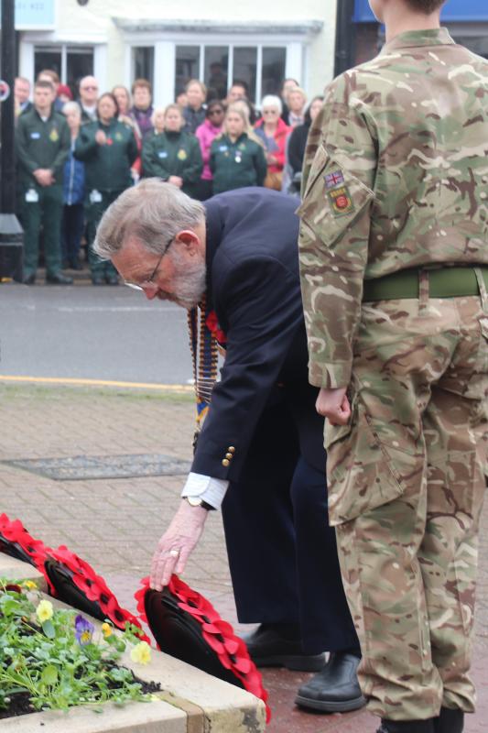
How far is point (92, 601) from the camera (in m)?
7.151
